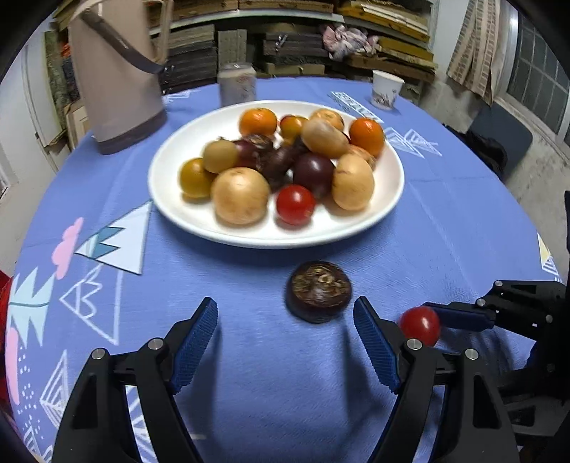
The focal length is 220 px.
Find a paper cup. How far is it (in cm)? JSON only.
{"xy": [387, 86], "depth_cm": 33.9}
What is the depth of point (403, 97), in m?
1.127
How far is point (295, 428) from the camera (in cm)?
9.5
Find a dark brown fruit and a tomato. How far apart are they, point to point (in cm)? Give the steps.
Dark brown fruit: pixel (319, 290), depth ≈ 12.9 cm
Tomato: pixel (295, 201), depth ≈ 15.4 cm
Difference across the image ≈ 5.9 cm
Depth difference = 15.4 − 12.9 = 2.5 cm
Straight-line distance = √(difference across the image² + depth difference²) = √(5.9² + 2.5²) = 6.4 cm
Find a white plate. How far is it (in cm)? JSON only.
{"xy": [212, 124], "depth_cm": 24.8}
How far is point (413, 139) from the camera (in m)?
0.310
